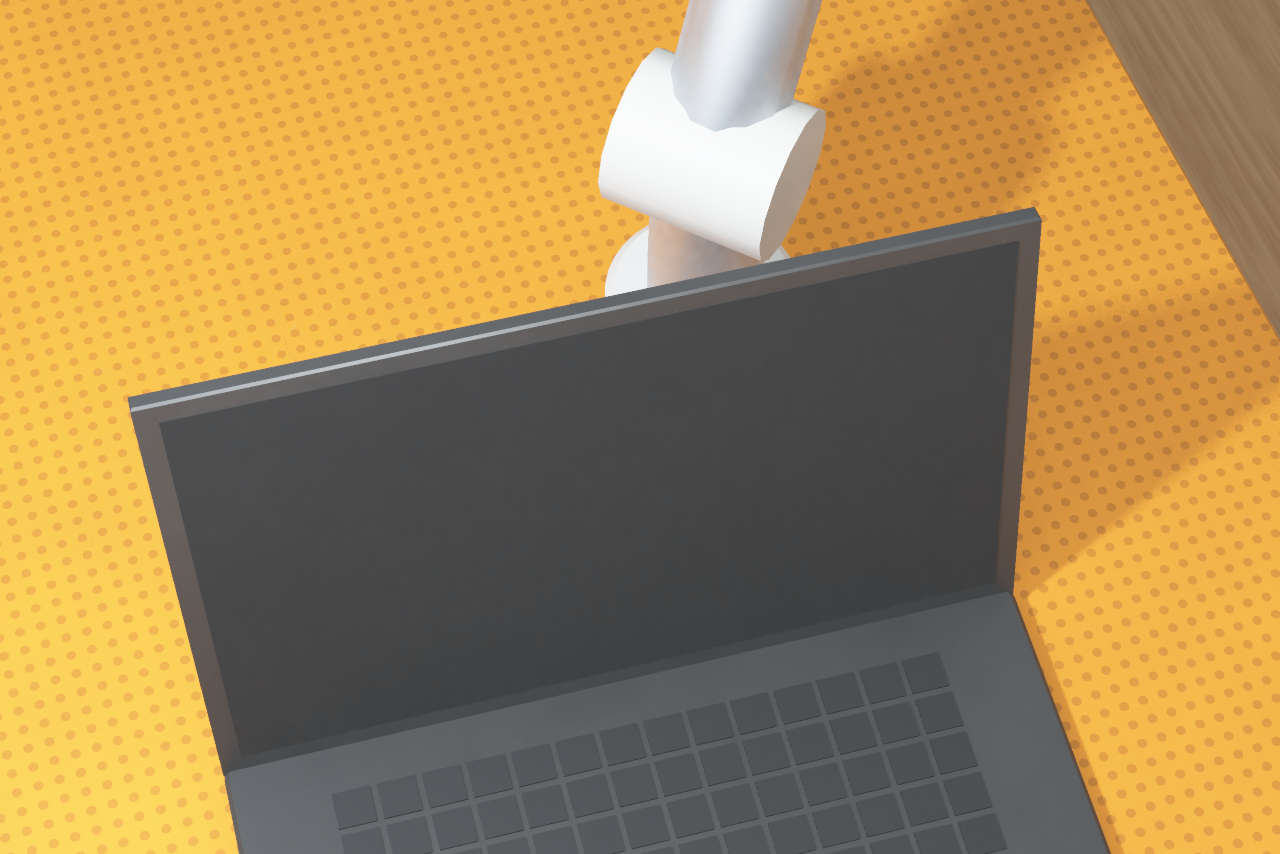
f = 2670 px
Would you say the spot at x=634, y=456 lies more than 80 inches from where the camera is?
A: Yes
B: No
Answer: B
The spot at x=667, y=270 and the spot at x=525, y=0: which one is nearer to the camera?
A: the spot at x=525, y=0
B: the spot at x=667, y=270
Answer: B
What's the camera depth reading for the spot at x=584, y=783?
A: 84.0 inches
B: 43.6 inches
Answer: B
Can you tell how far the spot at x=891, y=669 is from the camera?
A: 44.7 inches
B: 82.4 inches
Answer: A
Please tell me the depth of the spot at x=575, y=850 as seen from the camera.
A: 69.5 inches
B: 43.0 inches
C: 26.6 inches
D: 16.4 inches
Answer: B
